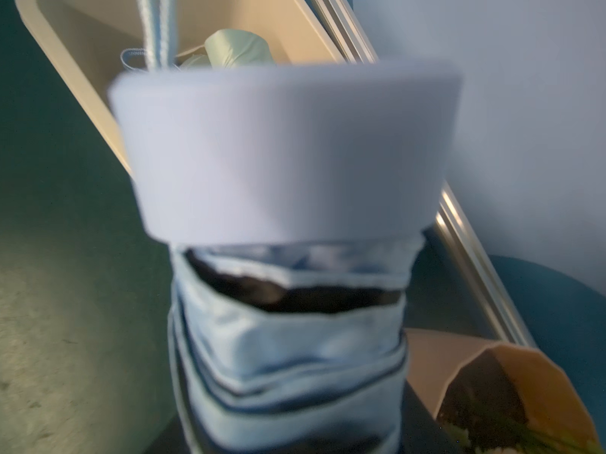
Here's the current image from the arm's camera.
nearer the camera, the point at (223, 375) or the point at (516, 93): point at (223, 375)
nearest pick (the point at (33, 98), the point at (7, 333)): point at (7, 333)
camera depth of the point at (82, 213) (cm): 27.0
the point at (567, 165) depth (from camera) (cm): 25.8
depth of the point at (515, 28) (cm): 24.5
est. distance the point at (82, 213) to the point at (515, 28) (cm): 47.7
